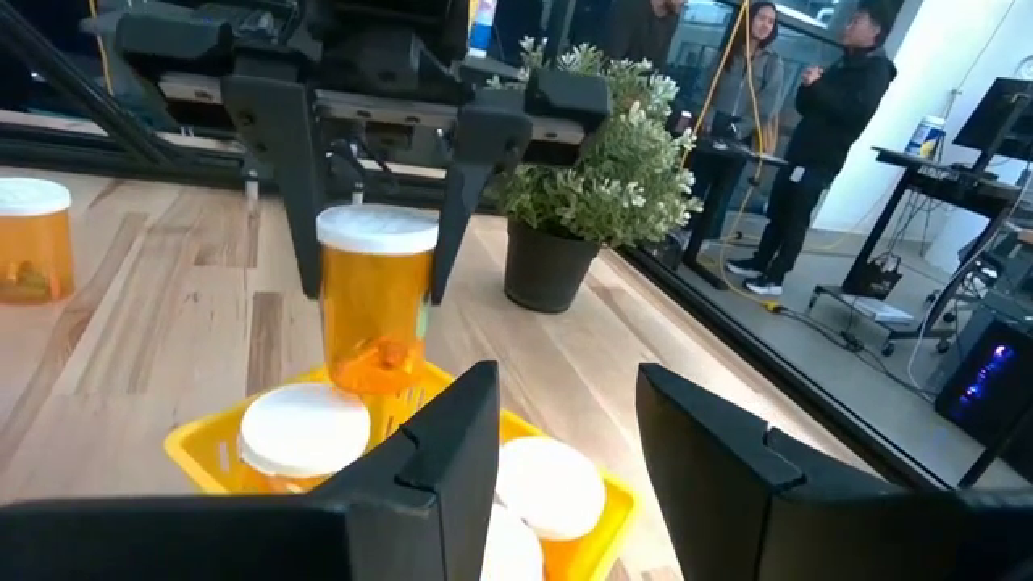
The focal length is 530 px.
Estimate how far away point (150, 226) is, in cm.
43.9
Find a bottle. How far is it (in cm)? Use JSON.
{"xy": [486, 42], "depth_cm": 114.6}
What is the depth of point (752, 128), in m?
2.88
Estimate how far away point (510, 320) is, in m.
0.45
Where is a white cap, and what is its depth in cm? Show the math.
Position in the image: (307, 420)
Opposite edges: (241, 430), (368, 430)
Apparent size = 368 − 241 = 127 px
Physical size ≈ 4.3 cm
Distance from the camera = focal length × physical size ÷ apparent size = 530 × 4.3 ÷ 127 = 17.9 cm
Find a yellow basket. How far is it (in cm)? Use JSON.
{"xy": [202, 441], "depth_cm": 19.3}
